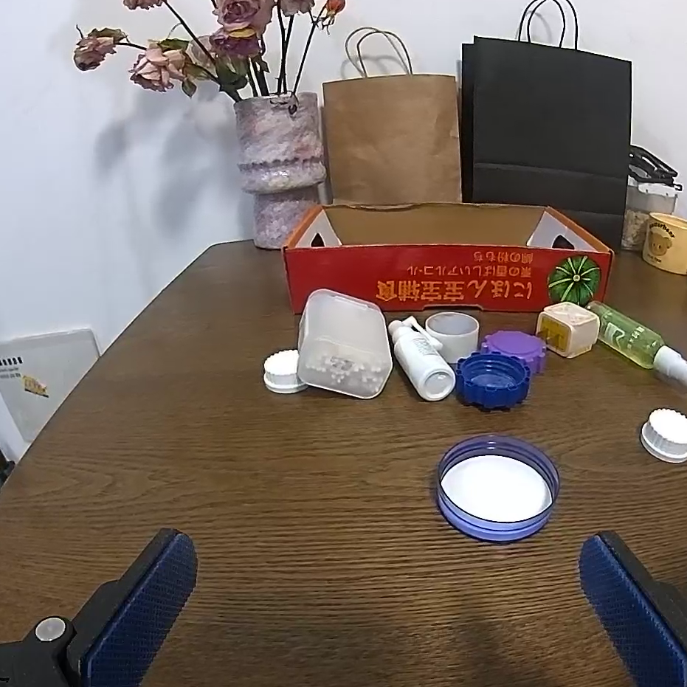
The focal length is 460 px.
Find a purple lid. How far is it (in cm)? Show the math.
Pixel: (522, 345)
Endpoints: (488, 335), (544, 359)
Apparent span = √((544 − 488)² + (359 − 335)²) = 61 px
Real span ≈ 4.9 cm
Distance from the camera = focal length × real span ÷ apparent span = 460 × 4.9 ÷ 61 = 37.0 cm
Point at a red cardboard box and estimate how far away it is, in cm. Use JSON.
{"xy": [408, 256], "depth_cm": 40.6}
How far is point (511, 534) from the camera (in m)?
0.214
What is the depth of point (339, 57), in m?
0.568
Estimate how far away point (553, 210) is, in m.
0.556
